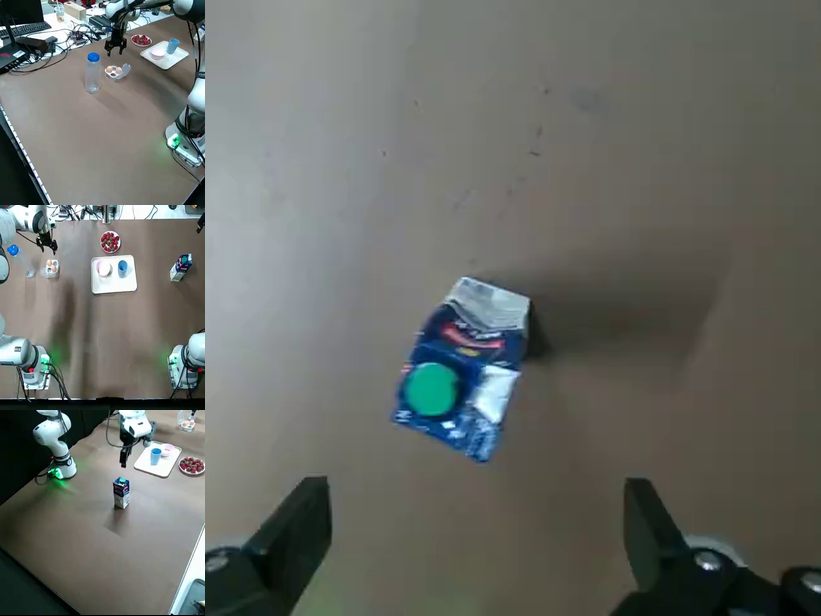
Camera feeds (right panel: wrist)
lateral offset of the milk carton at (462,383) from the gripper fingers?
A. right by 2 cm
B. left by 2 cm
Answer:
B. left by 2 cm
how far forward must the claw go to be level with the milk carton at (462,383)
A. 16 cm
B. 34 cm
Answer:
A. 16 cm
